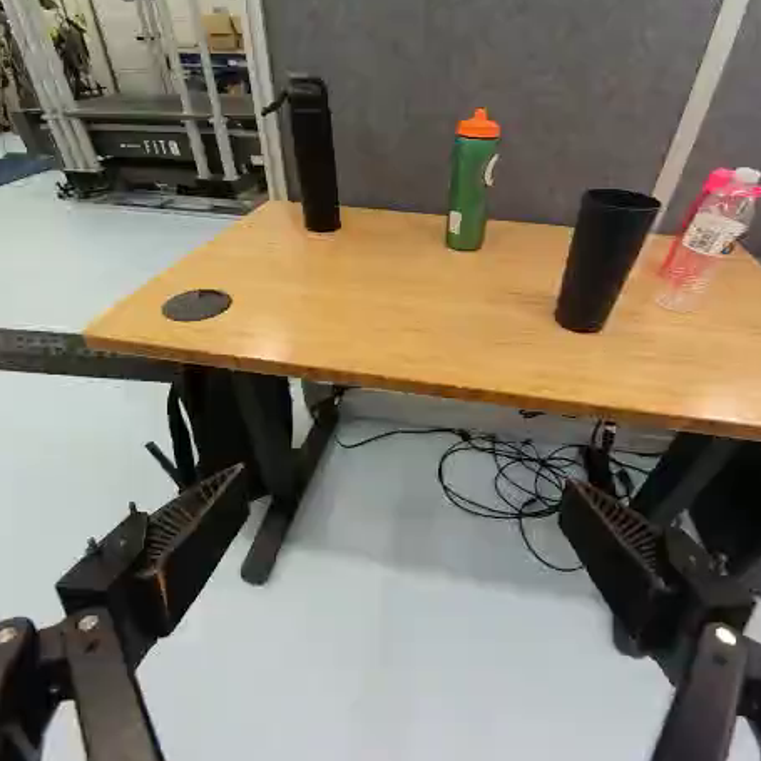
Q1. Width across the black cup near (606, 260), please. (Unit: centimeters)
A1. Roughly 7.2 cm.

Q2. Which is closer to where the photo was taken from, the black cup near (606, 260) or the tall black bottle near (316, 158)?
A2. The black cup sits closer.

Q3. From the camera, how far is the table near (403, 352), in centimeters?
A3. Maybe 50.0 cm.

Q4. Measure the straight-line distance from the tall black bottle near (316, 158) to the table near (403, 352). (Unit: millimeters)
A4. Best guess: 429 mm.

